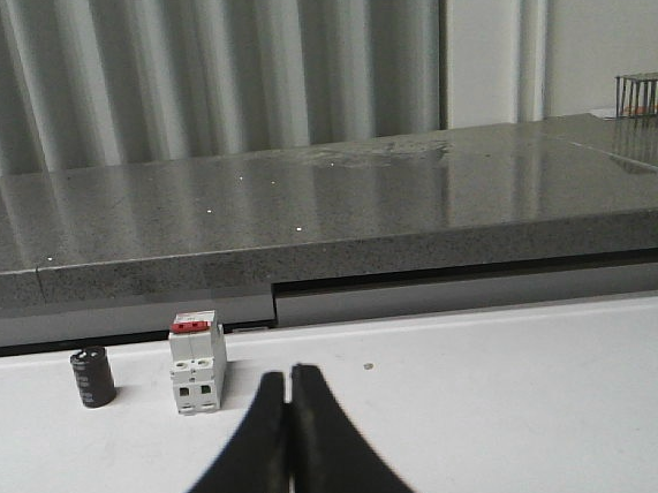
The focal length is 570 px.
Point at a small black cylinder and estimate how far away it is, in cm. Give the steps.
Pixel: (90, 365)
Endpoints: (85, 347), (101, 404)
Apparent size = √((101 - 85)² + (404 - 347)²) = 59 px
Physical size ≈ 5.1 cm
Distance = focal length × physical size / apparent size = 570 × 5.1 / 59 = 49.3 cm
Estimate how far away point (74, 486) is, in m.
0.41
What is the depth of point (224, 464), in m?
0.08
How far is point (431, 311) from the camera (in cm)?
59.5
